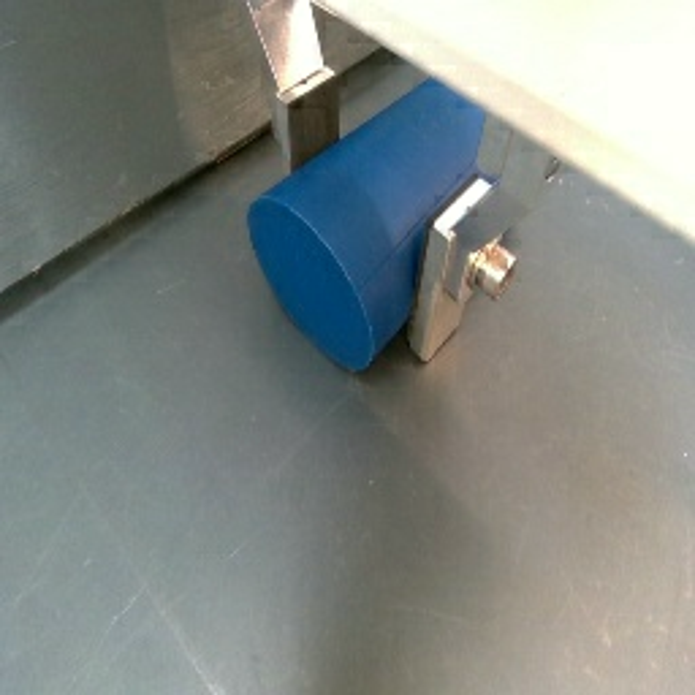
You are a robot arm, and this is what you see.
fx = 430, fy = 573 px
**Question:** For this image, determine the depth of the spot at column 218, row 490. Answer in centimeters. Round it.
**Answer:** Approximately 11 cm.

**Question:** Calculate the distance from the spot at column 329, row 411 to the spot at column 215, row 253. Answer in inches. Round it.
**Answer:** ~3 in

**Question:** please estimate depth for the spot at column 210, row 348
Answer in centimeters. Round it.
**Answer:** The spot at column 210, row 348 sits about 14 cm away.

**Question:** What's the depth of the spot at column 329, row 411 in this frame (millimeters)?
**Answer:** 126 mm from the camera.

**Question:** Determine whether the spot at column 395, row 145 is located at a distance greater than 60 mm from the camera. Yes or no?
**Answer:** Yes

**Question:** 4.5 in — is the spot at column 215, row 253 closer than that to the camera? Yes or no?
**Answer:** No

